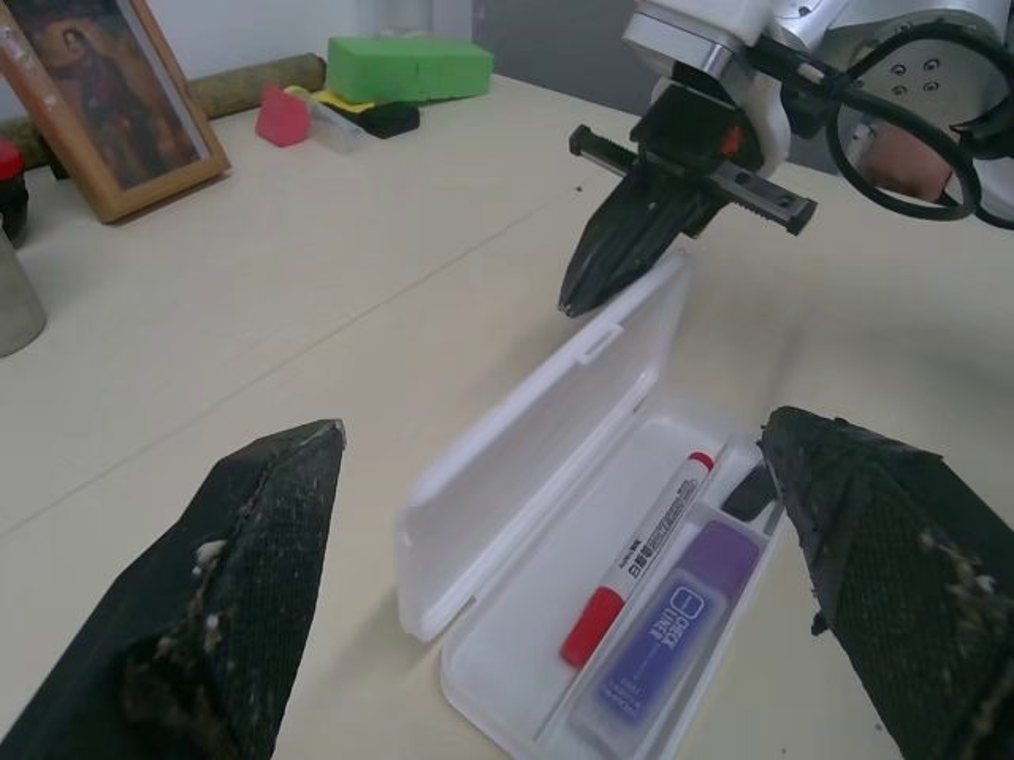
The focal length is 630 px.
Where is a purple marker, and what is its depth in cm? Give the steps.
Location: (618, 711)
Opposite edges: (640, 618), (696, 656)
Size in the image = sqrt((696 - 640)^2 + (656 - 618)^2) = 68 px
Real size: about 2.5 cm
Depth = focal length * real size / size in the image = 630 * 2.5 / 68 = 23.2 cm
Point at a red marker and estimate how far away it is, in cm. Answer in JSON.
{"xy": [645, 545], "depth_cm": 27.9}
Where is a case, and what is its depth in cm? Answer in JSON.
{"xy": [512, 529], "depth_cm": 27.8}
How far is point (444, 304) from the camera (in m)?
0.422
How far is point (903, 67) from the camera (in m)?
0.257
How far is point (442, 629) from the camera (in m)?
0.250
